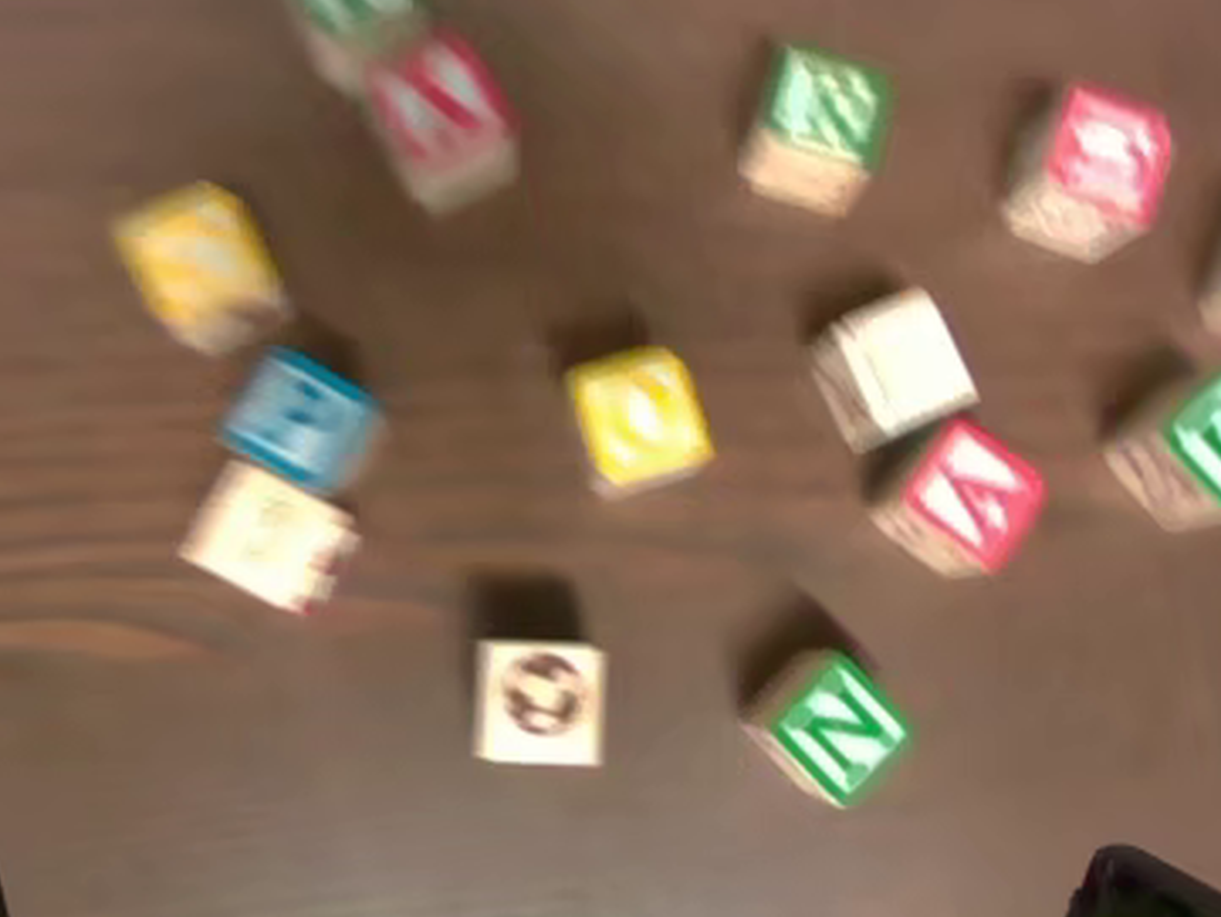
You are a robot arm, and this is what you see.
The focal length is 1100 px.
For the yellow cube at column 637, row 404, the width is 0.033 m.
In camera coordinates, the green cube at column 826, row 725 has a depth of 0.286 m.
